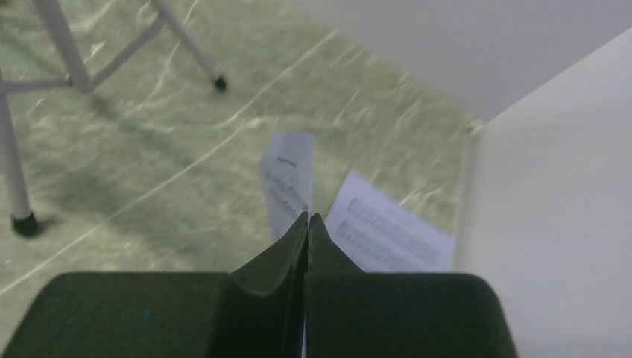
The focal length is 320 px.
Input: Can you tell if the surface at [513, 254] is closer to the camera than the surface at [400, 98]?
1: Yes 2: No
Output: 1
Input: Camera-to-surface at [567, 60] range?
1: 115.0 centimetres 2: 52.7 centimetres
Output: 2
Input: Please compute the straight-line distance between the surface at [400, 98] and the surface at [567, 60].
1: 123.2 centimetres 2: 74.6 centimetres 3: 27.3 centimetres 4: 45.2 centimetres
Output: 3
